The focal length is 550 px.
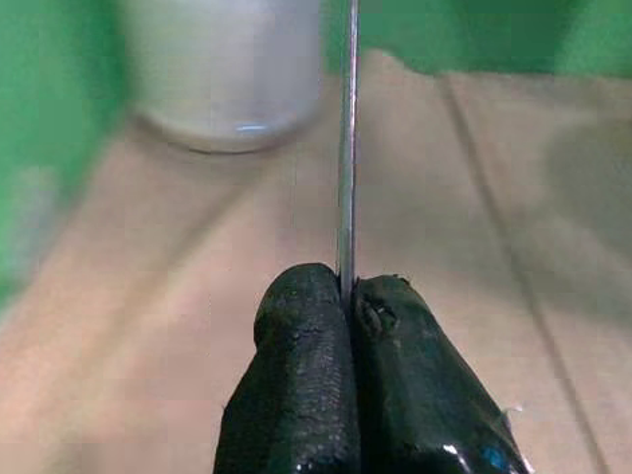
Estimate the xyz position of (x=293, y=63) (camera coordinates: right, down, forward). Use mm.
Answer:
(-12, -91, 289)

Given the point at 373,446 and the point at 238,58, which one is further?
the point at 238,58

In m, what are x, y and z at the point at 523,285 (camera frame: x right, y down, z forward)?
(0.089, 0.021, 0.235)

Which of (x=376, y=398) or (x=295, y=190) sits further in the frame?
(x=295, y=190)

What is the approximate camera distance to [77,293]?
214mm

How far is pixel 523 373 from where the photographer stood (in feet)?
0.675

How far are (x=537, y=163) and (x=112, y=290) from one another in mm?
223

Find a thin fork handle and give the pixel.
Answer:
(348, 129)

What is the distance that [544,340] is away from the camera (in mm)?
216

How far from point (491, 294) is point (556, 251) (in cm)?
4.4

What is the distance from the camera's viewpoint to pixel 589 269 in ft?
0.802

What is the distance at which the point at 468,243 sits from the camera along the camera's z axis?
250 millimetres

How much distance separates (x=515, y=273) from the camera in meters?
0.240

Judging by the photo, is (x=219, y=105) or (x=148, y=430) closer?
(x=148, y=430)

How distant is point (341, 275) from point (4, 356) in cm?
15.4

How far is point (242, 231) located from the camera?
242mm

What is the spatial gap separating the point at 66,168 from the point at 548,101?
274 millimetres

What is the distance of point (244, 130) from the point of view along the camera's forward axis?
11.29 inches
